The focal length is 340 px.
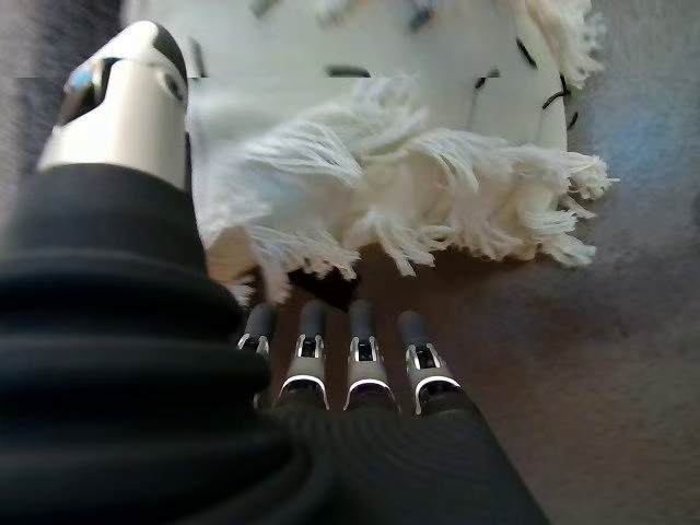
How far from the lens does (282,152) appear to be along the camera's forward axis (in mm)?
151

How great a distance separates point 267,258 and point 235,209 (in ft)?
0.097

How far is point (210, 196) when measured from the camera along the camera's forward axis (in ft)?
0.508

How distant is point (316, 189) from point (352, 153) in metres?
0.023

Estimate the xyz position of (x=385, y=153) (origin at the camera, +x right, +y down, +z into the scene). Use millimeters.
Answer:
(29, -42, 164)

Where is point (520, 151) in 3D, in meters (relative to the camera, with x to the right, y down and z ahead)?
(0.123, -0.056, 0.217)

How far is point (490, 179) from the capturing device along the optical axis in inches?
8.15

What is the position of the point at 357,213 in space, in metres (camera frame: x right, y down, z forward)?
(0.017, -0.014, 0.179)

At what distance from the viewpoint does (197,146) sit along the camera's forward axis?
0.156 m

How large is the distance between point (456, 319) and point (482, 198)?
23.5 cm

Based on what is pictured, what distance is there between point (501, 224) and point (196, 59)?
0.224m

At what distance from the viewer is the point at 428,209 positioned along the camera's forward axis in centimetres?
20.0

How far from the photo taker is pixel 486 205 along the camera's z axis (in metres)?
0.226

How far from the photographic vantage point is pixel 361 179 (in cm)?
16.2

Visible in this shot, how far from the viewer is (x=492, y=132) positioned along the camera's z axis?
20.6 cm

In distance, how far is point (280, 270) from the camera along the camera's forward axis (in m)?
0.174

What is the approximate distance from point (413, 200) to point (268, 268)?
88 mm

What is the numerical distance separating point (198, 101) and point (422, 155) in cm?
10.9
